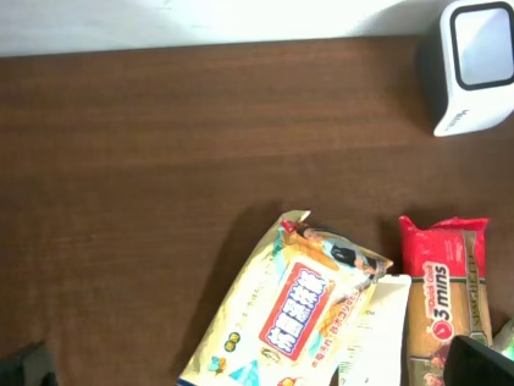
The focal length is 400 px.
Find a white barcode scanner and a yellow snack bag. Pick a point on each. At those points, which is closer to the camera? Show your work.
White barcode scanner: at (469, 50), depth ≈ 41.0 cm
Yellow snack bag: at (264, 362), depth ≈ 37.0 cm
Depths: 37.0 < 41.0
Answer: yellow snack bag
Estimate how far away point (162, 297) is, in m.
0.410
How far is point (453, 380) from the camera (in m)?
0.092
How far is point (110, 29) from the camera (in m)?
0.444
